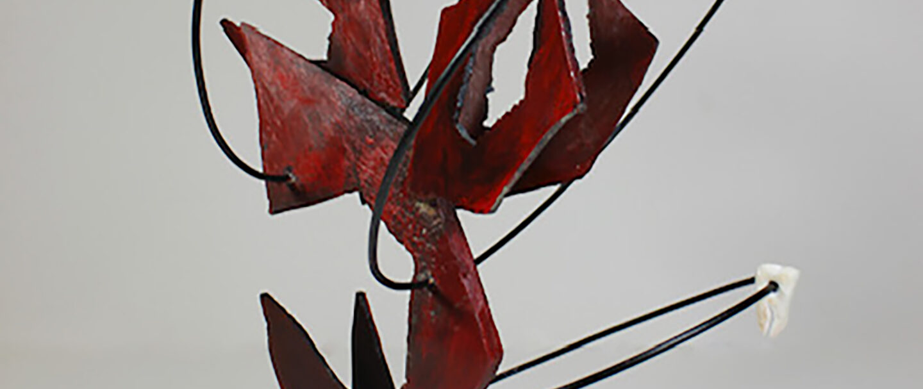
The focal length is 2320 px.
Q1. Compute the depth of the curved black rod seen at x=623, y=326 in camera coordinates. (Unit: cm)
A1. about 103.6 centimeters

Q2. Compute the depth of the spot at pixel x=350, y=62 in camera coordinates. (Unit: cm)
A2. about 96.2 centimeters

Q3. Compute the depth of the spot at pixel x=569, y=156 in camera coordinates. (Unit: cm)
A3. about 90.9 centimeters

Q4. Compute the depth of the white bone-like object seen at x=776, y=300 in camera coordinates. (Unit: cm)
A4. about 96.1 centimeters

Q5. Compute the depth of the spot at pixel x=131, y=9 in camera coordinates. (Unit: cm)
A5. about 135.4 centimeters

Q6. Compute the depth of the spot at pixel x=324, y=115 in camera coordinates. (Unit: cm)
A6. about 95.4 centimeters

